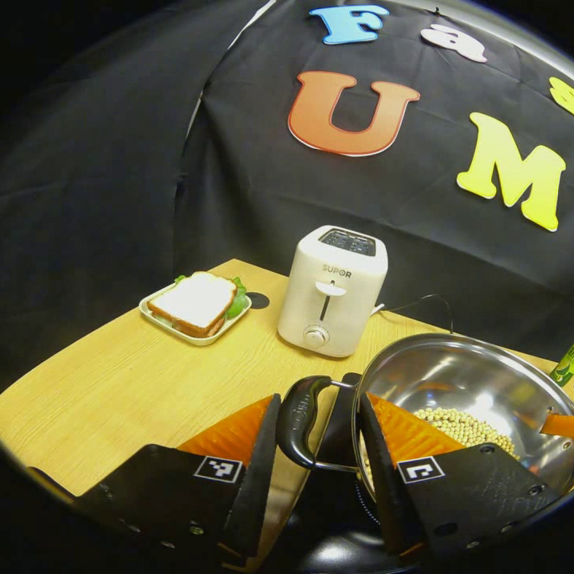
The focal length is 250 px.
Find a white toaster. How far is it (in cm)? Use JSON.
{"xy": [338, 269], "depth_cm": 29.3}
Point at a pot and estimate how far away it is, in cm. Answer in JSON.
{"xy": [441, 369], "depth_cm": 23.1}
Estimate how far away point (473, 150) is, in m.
0.455
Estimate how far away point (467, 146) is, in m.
0.453
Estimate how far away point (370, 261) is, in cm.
30.4
